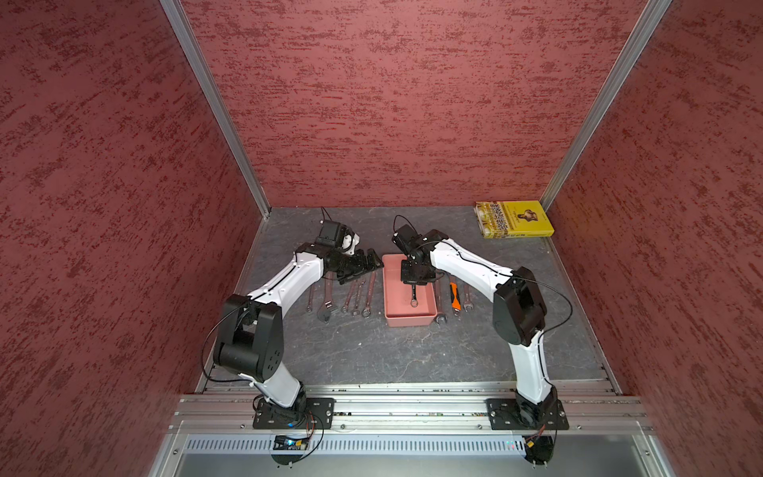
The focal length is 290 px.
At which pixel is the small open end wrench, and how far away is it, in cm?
(355, 311), 93.5 cm
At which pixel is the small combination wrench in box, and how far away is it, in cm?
(309, 309), 94.3 cm
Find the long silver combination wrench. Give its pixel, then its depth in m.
(440, 315), 0.928 m
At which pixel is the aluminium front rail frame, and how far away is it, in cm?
(373, 429), 73.9 cm
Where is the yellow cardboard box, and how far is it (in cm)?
(525, 218), 116.7 cm
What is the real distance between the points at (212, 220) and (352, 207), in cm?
53.2
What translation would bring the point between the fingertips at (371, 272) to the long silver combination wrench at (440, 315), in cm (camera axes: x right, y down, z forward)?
22.1, 14.5, 3.6
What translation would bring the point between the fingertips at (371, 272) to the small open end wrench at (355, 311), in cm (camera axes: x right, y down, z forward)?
-5.5, 13.5, 4.3
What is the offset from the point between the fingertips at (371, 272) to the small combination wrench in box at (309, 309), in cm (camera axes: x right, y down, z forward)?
-20.7, 12.8, 5.2
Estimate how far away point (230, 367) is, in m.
0.468
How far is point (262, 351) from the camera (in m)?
0.455
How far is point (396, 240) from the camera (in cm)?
77.6
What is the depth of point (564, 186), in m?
1.122
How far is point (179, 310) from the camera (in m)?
0.763
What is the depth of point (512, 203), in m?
1.211
